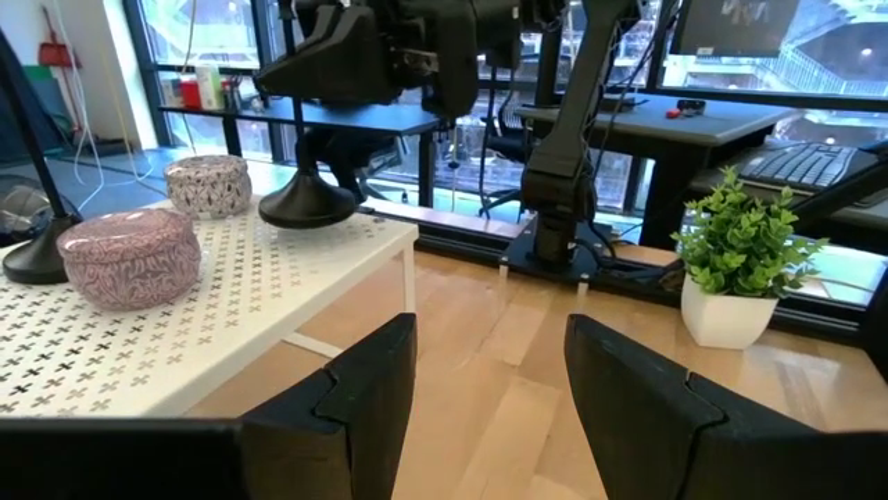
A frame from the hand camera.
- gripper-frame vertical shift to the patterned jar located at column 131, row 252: 0.02m down
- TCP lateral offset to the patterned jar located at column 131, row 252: 0.17m to the left
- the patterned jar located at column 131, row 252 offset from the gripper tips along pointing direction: 0.12m
